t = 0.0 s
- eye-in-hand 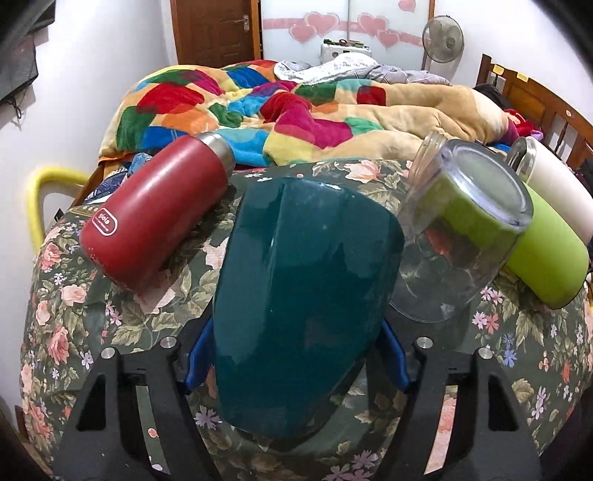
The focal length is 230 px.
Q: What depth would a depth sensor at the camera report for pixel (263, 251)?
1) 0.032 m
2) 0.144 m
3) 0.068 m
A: 3
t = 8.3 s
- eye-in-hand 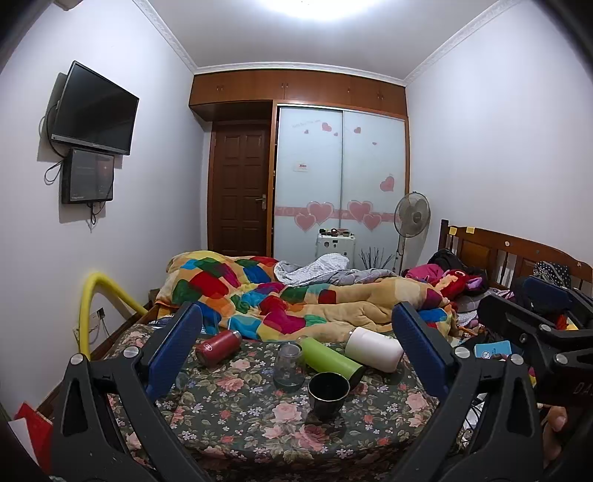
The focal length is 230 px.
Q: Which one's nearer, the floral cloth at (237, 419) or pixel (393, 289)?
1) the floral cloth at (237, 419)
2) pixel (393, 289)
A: 1
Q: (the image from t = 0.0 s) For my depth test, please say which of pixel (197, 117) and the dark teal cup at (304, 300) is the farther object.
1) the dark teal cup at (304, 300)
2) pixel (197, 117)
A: 2
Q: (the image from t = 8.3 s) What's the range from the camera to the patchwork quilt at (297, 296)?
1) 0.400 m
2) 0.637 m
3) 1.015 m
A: 3
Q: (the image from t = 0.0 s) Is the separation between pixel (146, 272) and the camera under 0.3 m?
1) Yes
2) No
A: 1
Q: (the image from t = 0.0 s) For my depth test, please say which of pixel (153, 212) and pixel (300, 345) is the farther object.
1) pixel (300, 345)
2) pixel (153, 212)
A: 2
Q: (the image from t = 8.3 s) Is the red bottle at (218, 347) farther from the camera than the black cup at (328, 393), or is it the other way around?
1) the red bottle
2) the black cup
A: 1
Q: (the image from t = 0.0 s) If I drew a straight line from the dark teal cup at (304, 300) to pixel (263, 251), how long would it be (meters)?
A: 0.019 m
